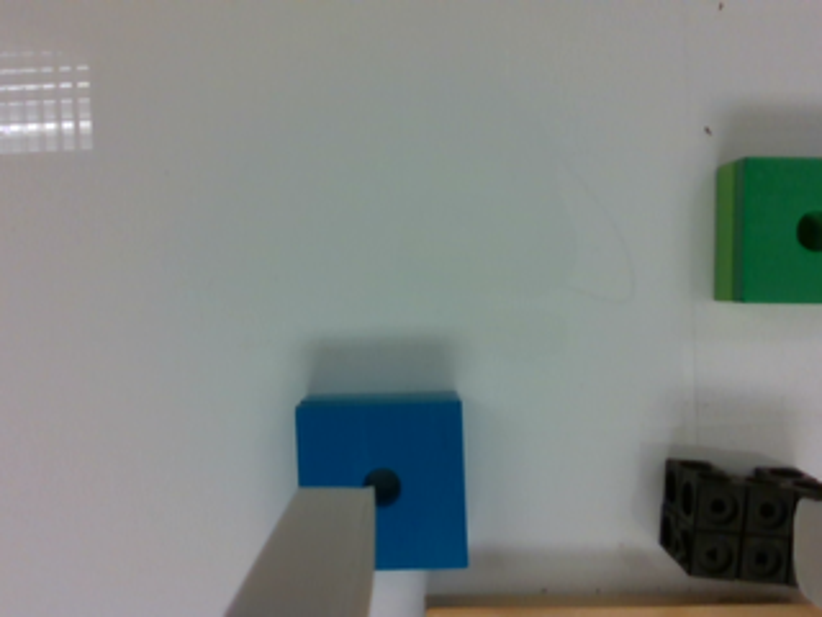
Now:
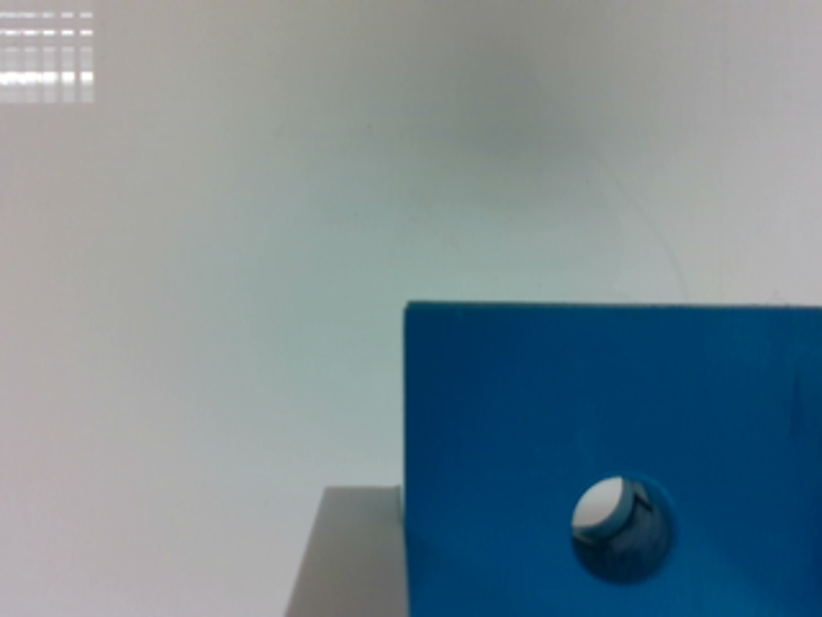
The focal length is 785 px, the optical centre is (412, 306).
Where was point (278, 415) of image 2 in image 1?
[213, 486]
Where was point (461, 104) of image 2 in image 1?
[336, 252]
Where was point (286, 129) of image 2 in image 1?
[209, 277]
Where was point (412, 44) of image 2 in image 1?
[298, 212]
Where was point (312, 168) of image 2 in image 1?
[229, 304]
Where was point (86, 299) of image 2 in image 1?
[68, 408]
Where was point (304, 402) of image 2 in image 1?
[232, 476]
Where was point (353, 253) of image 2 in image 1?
[263, 364]
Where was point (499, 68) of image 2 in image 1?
[363, 225]
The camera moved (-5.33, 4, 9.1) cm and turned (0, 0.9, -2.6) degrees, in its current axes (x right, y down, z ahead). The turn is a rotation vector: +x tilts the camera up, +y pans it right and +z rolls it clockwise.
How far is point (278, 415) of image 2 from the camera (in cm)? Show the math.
In image 1: (213, 486)
Lens distortion: small
Without the rotation = (213, 486) rotated by (0, -0.9, 2.6) degrees = (192, 477)
Disparity in x = 192 - 278 = -86 px
Pixels from centre = 192 - 412 = -220 px
Depth = (focal length * move right - pixels from centre * move ahead) / disparity = (785 * (-5.33) - (-220) * 9.1) / (-86) = (-4184.05 - (-2002)) / (-86) = -2182.05 / (-86) = 25.4 cm
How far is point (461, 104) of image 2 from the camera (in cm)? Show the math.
In image 1: (336, 252)
Lens distortion: small
Without the rotation = (336, 252) rotated by (0, -0.9, 2.6) degrees = (326, 248)
Disparity in y = 248 - 104 = 144 px
Pixels from centre = 248 - 306 = -58 px
Depth = (focal length * move down - pixels from centre * move ahead) / disparity = (785 * 4 - (-58) * 9.1) / 144 = (3140 - (-527.8)) / 144 = 3667.8 / 144 = 25.5 cm
